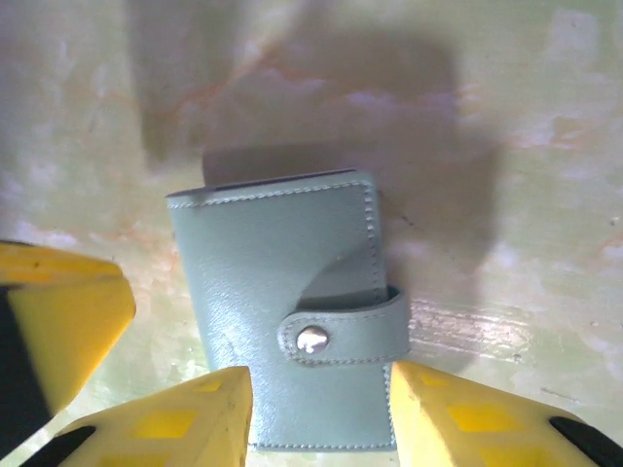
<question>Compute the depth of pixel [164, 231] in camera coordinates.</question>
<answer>0.159m</answer>
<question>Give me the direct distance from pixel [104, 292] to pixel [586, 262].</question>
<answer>0.151m</answer>
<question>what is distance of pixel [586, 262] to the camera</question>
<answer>0.121m</answer>
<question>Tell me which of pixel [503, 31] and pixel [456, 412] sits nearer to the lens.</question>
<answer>Pixel [456, 412]</answer>
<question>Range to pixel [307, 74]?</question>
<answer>0.127m</answer>
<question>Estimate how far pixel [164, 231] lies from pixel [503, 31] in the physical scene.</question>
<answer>0.141m</answer>
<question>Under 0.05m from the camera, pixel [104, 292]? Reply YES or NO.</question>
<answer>NO</answer>
